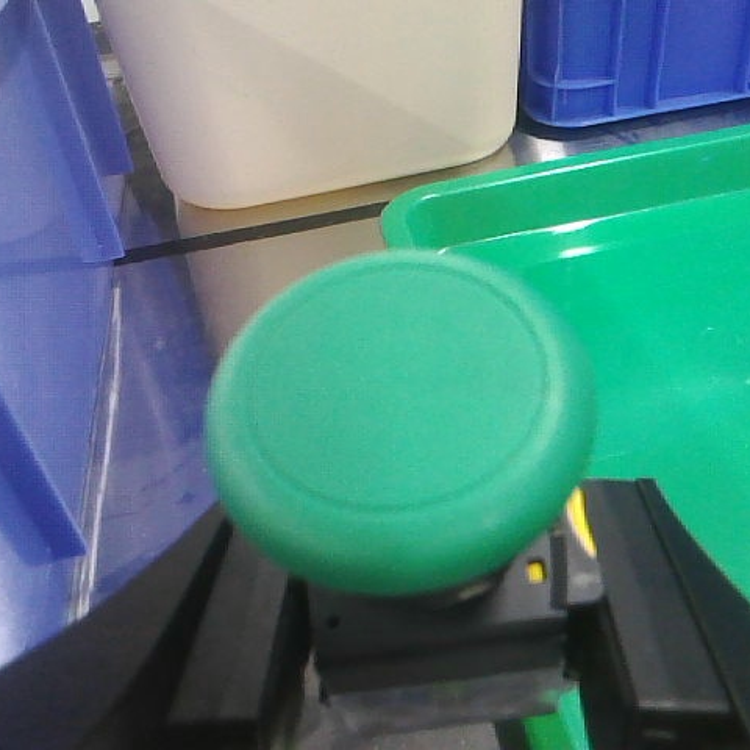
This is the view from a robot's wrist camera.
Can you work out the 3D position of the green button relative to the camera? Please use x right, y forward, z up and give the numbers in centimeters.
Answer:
(-0.3, 7.1, -0.6)
